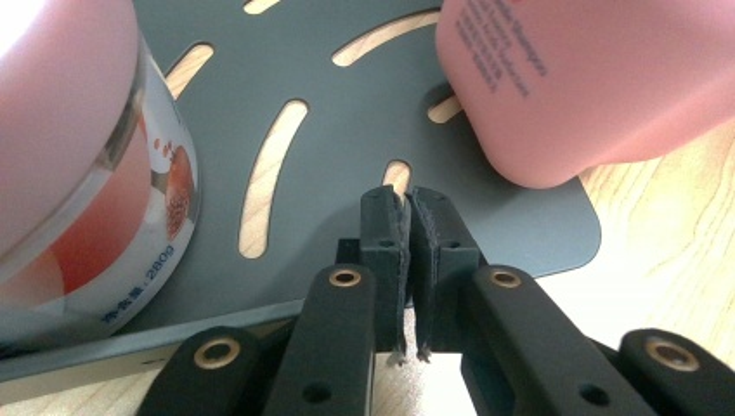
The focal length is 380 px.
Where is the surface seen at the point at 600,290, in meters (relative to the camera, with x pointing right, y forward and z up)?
(0.073, 0.118, -0.026)

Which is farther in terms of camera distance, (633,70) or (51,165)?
(633,70)

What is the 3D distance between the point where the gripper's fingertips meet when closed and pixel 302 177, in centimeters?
3.5

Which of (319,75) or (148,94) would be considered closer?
(148,94)

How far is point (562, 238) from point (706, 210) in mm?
62

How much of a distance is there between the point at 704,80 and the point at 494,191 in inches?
2.46

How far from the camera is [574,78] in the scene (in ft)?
0.26

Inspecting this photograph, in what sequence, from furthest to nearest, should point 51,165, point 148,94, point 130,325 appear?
point 130,325 → point 148,94 → point 51,165

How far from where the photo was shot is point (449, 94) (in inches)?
5.49

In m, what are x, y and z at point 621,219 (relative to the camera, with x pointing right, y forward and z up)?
(0.088, 0.129, -0.004)

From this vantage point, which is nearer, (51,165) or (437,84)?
(51,165)

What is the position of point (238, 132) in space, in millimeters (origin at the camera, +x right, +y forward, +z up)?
(-42, 121, 24)

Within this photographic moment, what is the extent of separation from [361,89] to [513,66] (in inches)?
2.28

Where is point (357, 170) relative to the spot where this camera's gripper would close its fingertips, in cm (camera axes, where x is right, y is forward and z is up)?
(-1.3, 0.8, 2.0)

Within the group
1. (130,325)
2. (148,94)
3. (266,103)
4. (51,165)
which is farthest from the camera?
(266,103)

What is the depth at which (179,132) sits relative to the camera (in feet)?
0.29

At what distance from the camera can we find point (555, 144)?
9.5 centimetres

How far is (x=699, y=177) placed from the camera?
0.464 feet

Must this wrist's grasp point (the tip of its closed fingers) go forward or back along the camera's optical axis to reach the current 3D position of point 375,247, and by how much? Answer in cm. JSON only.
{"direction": "back", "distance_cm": 5.0}

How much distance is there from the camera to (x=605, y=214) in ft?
0.42

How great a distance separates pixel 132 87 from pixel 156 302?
0.06 metres

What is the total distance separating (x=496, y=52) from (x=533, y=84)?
0.54 inches

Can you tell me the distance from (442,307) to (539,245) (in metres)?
0.07

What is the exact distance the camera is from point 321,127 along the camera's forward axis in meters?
0.13

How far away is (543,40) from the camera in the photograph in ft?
0.27

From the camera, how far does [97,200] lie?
2.39 inches

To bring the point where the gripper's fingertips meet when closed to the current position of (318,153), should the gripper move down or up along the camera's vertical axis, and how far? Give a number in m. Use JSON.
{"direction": "up", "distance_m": 0.025}
